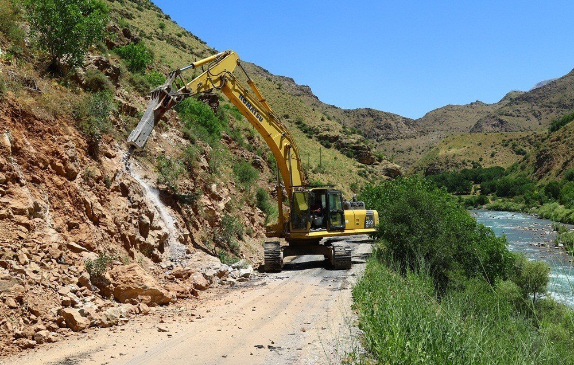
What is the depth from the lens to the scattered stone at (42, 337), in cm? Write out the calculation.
Edges: (33, 335), (49, 335)
True span across the line of sight ≈ 26.0 cm
Span in pixels = 49 − 33 = 16 px
Focal length ≈ 440 px
Distance = focal length × true span ÷ span in pixels = 440 × 26.0 ÷ 16 = 715.0 cm
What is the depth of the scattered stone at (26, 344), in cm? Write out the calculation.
Edges: (15, 344), (36, 344)
True span across the line of sight ≈ 34.1 cm
Span in pixels = 36 − 15 = 21 px
Distance = focal length × true span ÷ span in pixels = 440 × 34.1 ÷ 21 = 714.5 cm
